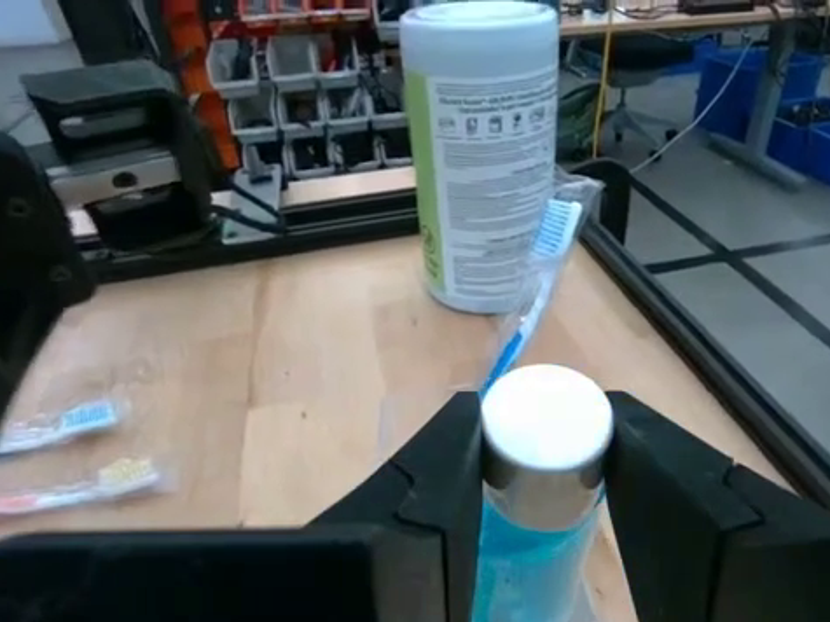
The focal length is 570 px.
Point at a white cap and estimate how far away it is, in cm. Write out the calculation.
Location: (546, 404)
Edge pixels: (546, 366), (546, 530)
Span in the image = 530 - 366 = 164 px
Physical span ≈ 2.8 cm
Depth = focal length * physical span / span in the image = 570 * 2.8 / 164 = 9.7 cm
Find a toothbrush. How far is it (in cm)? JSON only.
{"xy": [558, 229], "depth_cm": 25.2}
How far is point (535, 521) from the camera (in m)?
0.095
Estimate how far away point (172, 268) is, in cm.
51.9
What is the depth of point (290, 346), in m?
0.431
